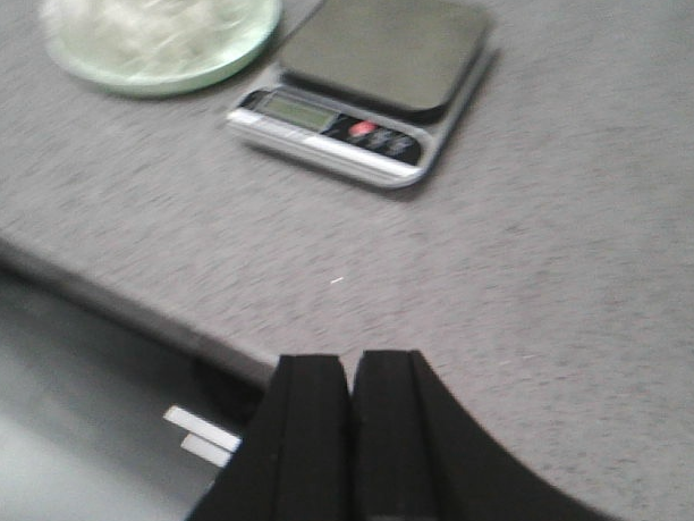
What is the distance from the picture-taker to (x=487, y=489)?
71mm

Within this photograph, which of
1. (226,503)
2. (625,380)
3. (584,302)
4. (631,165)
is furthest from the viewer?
(631,165)

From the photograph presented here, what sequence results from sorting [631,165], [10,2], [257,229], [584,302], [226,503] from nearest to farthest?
[226,503] < [584,302] < [257,229] < [631,165] < [10,2]

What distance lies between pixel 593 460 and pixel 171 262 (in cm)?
25.4

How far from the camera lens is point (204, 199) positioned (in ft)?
1.219

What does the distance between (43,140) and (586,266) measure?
381 millimetres

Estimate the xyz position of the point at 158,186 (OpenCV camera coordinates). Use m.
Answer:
(-0.128, -0.050, 0.378)

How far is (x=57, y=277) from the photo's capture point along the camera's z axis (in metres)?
0.356

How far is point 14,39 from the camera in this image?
1.551 feet

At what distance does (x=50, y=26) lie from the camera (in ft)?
1.464

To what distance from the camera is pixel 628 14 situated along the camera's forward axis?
51.5 centimetres

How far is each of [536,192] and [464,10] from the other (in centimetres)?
17.1

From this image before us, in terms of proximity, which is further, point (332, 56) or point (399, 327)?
point (332, 56)

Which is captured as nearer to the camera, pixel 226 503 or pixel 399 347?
pixel 226 503

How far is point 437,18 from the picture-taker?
441mm

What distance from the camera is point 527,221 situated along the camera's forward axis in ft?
1.205

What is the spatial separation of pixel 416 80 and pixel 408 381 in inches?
13.11

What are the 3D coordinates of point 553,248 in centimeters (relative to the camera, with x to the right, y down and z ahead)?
(13.0, -0.8, 35.5)

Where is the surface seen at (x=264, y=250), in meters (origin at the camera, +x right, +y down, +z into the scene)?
(-0.052, -0.006, 0.348)

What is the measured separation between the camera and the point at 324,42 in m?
0.418

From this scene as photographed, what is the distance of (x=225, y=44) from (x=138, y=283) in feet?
0.735

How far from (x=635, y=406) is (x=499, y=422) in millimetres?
72

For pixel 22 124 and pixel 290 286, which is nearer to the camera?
pixel 290 286
